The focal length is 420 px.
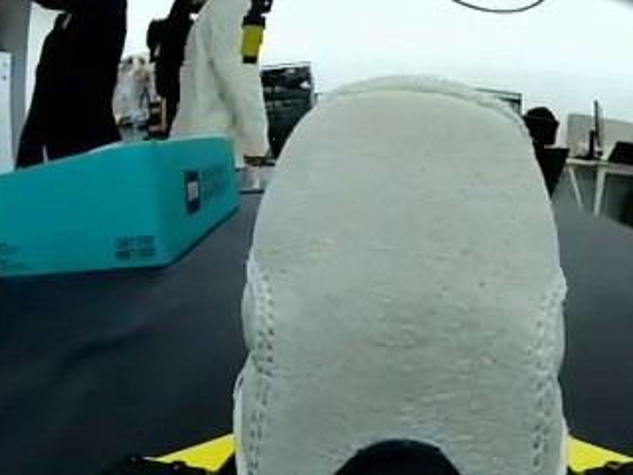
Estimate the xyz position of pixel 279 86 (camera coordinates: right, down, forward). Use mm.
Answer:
(-274, -1012, 2686)

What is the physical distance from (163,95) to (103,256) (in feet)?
7.519

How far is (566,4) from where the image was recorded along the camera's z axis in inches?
106.48

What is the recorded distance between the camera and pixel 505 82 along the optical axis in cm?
291.6

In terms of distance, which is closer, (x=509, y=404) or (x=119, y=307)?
(x=509, y=404)

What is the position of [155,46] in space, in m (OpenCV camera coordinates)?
(-1.100, -1.245, 2.402)

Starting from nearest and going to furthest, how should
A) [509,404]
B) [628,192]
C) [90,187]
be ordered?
1. [509,404]
2. [90,187]
3. [628,192]

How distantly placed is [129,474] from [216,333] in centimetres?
22.5

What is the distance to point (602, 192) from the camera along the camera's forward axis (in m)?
2.652

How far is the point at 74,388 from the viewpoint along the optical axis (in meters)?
0.221

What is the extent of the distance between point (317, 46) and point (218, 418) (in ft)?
10.478

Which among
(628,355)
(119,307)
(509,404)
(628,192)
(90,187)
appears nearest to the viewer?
(509,404)

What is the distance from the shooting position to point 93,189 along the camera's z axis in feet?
1.414

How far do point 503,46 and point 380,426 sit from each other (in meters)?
3.520

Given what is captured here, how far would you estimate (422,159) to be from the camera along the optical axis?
0.198 ft

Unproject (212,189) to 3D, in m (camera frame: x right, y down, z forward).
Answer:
(-0.161, -0.075, 0.630)

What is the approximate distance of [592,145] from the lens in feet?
8.946

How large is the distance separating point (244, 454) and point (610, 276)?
1.343ft

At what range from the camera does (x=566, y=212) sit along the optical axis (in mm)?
635

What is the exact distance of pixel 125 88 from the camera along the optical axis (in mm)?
3168

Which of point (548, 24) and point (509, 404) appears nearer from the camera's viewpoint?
point (509, 404)

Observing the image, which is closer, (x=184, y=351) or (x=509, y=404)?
(x=509, y=404)

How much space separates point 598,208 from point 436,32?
187.8 centimetres
